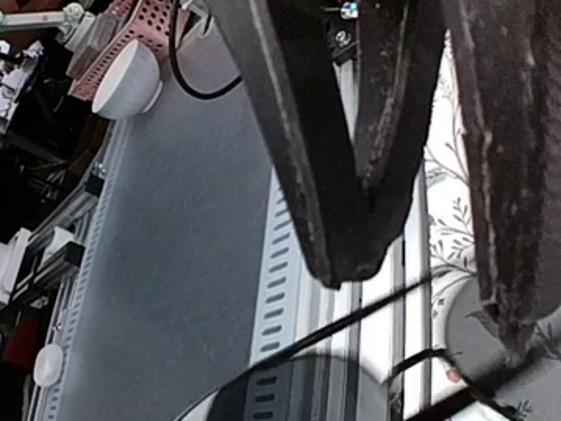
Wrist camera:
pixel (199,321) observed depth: 15.6 inches
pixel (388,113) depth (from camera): 3.7 inches
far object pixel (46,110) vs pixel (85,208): pixel (46,110)
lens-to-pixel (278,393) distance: 11.9 inches
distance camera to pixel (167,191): 21.6 inches
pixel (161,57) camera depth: 29.1 inches
